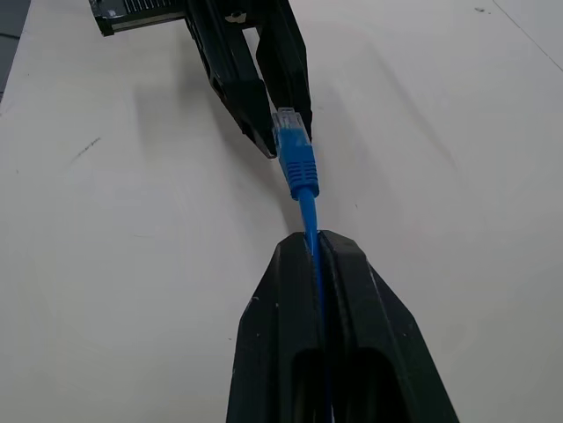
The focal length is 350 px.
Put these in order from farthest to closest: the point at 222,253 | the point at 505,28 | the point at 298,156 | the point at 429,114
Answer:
the point at 505,28
the point at 429,114
the point at 222,253
the point at 298,156

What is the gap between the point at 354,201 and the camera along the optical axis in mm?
174

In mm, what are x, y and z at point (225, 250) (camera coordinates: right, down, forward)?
(-24, 18, 164)

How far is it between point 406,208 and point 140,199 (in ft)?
0.445

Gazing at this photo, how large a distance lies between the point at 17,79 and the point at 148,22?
11.1 cm

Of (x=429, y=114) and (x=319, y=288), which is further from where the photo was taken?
(x=429, y=114)

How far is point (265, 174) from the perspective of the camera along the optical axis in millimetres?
190

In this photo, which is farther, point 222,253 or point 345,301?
point 222,253

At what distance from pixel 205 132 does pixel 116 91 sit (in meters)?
0.064

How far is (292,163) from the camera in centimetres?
12.1

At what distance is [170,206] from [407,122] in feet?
0.491

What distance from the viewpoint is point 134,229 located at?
0.167 metres

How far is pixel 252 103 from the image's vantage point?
0.139 m

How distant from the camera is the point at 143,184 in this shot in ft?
0.591

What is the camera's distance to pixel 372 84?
232 mm

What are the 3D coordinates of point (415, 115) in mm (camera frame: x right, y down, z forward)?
(87, -61, 219)

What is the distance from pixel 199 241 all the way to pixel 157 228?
22 mm

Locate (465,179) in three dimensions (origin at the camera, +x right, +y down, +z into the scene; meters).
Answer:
(0.107, -0.018, 0.196)

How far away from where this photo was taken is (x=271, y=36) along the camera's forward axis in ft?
0.523

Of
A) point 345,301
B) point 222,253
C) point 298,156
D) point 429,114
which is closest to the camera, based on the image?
point 345,301

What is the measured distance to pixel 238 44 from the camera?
14.6 centimetres

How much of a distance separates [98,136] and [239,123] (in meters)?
0.095
